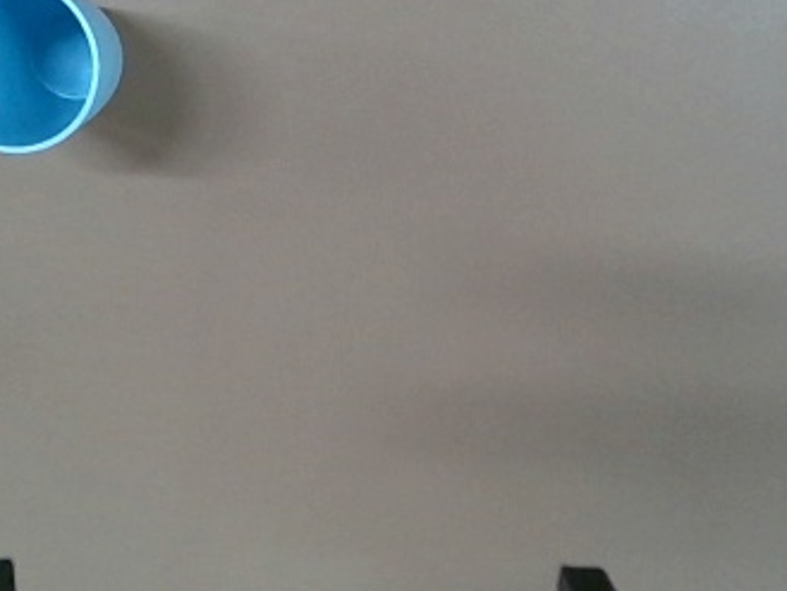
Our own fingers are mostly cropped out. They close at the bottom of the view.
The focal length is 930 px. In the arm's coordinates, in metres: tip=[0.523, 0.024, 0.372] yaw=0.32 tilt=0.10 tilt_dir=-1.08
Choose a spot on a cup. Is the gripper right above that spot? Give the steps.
Cup: pixel (17, 53)
Where the gripper would land: (318, 214)
Offset right in the image ≈ -0.155 m
Offset up in the image ≈ 0.094 m
Image right, in the arm's axes = (cos(yaw), sin(yaw)) = (cos(0.32), sin(0.32)) = (0.949, 0.315)
Image up, in the arm's axes = (-sin(yaw), cos(yaw)) = (-0.315, 0.949)
Move = offset right × image right + offset up × image up = -0.155 × (0.949, 0.315) + 0.094 × (-0.315, 0.949) = (-0.177, 0.040) m
New position = tip + move = (0.523, 0.024) + (-0.177, 0.040) = (0.346, 0.064) m
Distance to move = √((-0.177)² + 0.040²) = 0.181 m
Lined up (within 0.02 m)? 0.181 ≥ 0.02, so no
